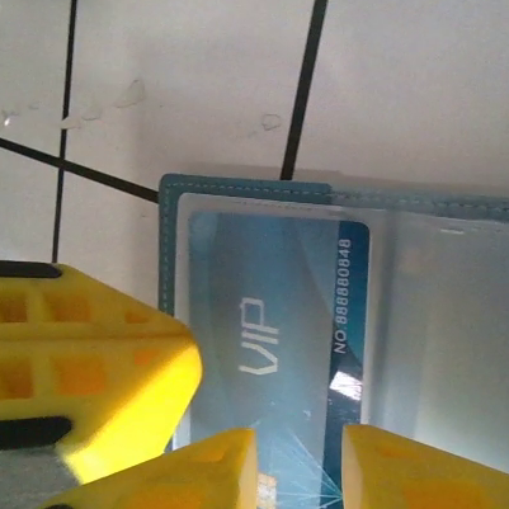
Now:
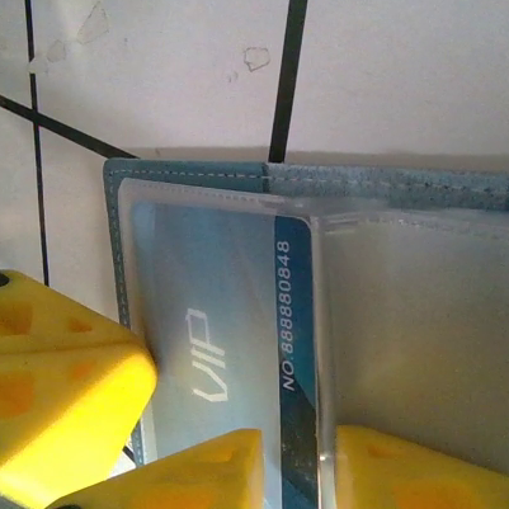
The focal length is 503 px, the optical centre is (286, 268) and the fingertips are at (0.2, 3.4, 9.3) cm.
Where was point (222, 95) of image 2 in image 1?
[242, 146]
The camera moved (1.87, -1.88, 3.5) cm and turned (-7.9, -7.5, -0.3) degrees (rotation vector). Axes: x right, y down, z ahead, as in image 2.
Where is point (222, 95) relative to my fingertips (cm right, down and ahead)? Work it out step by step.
In image 1: (242, 146)
Lens distortion: small
Without the rotation = (242, 146) rotated by (7.9, 7.5, 0.3) degrees = (308, 70)
Parallax in x = 308 - 222 = 86 px
Pixels from centre = 308 - 286 = 22 px
Depth = (focal length * move right - pixels from centre * move ahead) / parallax = (503 * 1.87 - 22 * 3.5) / 86 = (940.61 - 77) / 86 = 863.61 / 86 = 10.0 cm
Right of the camera = (x - centre x) * depth / focal length = (222 - 286) * 10.0 / 503 = -1.3 cm
Down from the camera = (y - centre y) * depth / focal length = (95 - 268) * 10.0 / 503 = -3.4 cm
From the fingertips = (right, down, depth) - fingertips = (-1.3, -3.4, 10.0) - (0.2, 3.4, 9.3) = (-1.5, -6.8, 0.7) cm
If I closed now, would that point be between the fingertips? no
